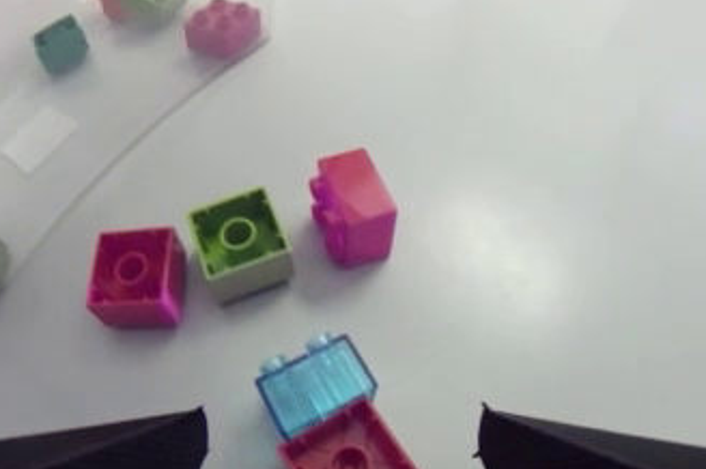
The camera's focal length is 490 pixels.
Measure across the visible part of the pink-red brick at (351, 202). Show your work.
Actual span ≈ 4.3 cm
Edges: (336, 155), (372, 263)
Span in the image = √((372 − 336)² + (263 − 155)²) = 114 px
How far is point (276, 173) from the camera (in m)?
0.21
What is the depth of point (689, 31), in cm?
29.8
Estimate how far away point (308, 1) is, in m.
0.28
